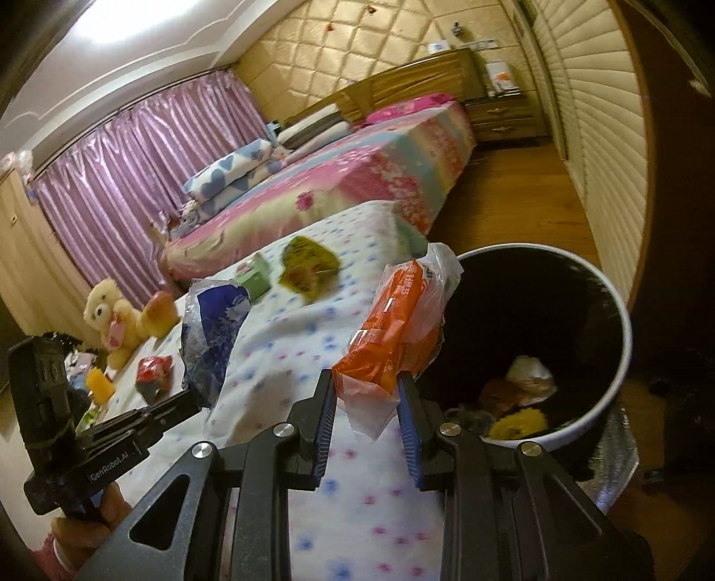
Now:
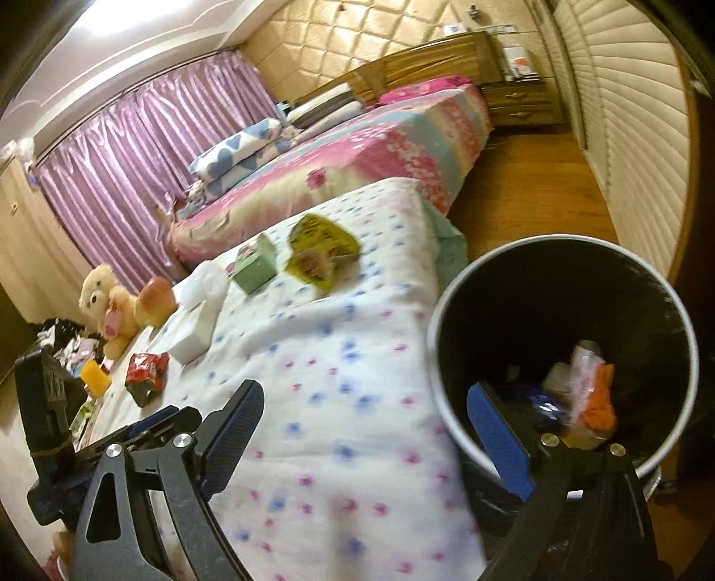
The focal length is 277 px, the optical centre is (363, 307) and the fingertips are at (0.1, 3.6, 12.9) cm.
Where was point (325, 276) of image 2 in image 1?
[310, 287]
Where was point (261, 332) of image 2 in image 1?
[259, 333]
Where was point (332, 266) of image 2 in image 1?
[316, 279]
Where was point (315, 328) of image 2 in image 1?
[303, 328]
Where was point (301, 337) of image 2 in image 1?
[292, 335]
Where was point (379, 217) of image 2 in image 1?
[357, 237]
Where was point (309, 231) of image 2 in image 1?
[298, 250]
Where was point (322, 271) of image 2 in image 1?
[309, 283]
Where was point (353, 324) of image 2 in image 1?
[333, 322]
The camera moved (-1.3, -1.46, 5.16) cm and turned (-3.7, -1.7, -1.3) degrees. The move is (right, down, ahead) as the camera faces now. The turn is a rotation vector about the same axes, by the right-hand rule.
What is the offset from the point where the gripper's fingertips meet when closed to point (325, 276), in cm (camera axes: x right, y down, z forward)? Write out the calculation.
In image 1: (310, 287)
Lens distortion: small
Corrected for the turn = (310, 287) rotated by (3.7, 1.7, 1.3) degrees = (319, 268)
Parallax in y = 268 - 276 = -8 px, too small to triangulate
Estimated depth ≈ 24.3 cm
Right of the camera = (x - centre x) × depth / focal length = (325 - 363) × 24.3 / 277 = -3.3 cm
Down from the camera = (y - centre y) × depth / focal length = (276 - 307) × 24.3 / 277 = -2.7 cm
From the fingertips = (right, down, depth) - fingertips = (-3.3, -2.7, 24.3) - (0.1, 3.6, 12.9) = (-3.4, -6.3, 11.4) cm
Is that point where the fingertips would close? no
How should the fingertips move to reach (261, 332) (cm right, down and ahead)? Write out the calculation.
In image 1: (259, 333)
Lens distortion: small
Corrected for the turn = (259, 333) rotated by (3.7, 1.7, 1.3) degrees = (268, 313)
Parallax in y = 313 - 332 = -19 px
Pixels from centre = 313 - 307 = 6 px
Depth = (focal length × move down - pixels from centre × move ahead) / parallax = (277 × (-1.46) - 6 × 5.16) / (-19) = (-404.42 - 30.96) / (-19) = -435.38 / (-19) = 22.9 cm
Right of the camera ≈ -8.9 cm
Down from the camera ≈ 2.1 cm
From the fingertips = (right, down, depth) - fingertips = (-8.9, 2.1, 22.9) - (0.1, 3.6, 12.9) = (-9.0, -1.5, 10.0) cm
Is that point where the fingertips would close? no
